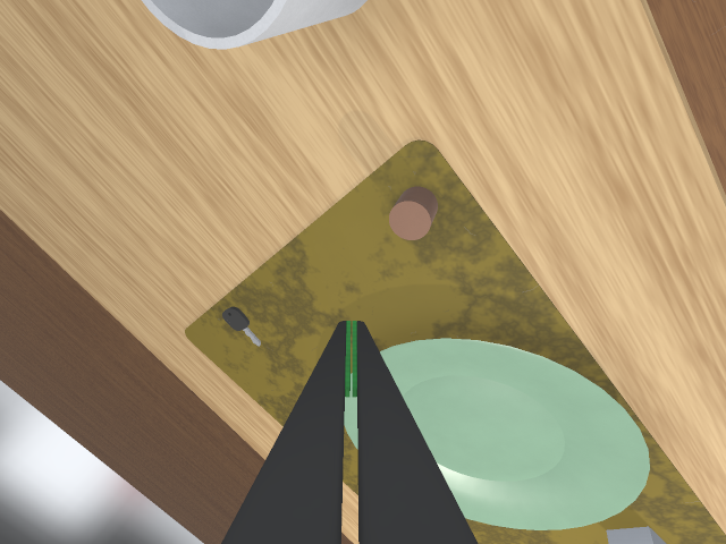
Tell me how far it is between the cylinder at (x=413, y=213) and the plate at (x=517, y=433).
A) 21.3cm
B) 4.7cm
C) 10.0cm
A
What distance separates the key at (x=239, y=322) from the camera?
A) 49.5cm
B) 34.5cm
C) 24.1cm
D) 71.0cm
B
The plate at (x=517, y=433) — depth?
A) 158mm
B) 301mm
B
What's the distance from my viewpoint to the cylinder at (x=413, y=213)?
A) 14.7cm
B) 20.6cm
B
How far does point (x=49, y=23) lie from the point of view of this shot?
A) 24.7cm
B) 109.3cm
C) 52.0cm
A
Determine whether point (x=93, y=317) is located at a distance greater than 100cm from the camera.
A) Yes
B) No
A
